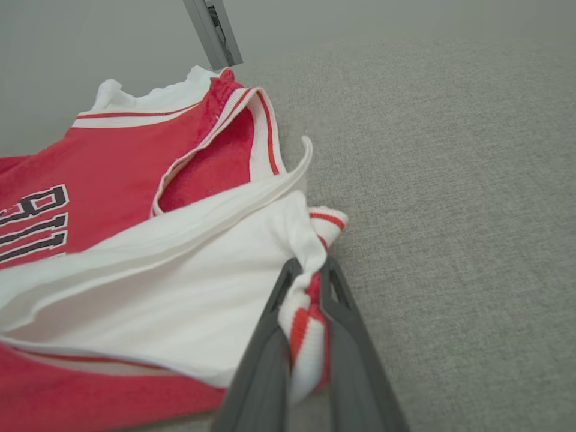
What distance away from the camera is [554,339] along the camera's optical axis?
0.327 feet

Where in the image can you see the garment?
[243, 248]

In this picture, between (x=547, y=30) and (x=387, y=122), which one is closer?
(x=387, y=122)

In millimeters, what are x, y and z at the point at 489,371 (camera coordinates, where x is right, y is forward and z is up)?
(71, 99, -55)

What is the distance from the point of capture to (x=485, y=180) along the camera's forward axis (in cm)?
14.8

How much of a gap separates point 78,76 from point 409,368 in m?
0.75

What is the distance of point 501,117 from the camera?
176 millimetres

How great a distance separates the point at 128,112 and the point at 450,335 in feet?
0.89

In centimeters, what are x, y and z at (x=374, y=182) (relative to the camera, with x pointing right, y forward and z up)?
(4.8, 16.2, 1.9)

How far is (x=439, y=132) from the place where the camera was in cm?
17.7

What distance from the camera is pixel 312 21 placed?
1.804 feet

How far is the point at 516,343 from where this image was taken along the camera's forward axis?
0.10 metres

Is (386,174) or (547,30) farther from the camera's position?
(547,30)

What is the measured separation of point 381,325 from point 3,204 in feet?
0.89

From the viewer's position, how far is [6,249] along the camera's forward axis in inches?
7.58

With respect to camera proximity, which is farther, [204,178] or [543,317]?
[204,178]

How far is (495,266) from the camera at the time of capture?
0.393 feet

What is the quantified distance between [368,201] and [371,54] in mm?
194
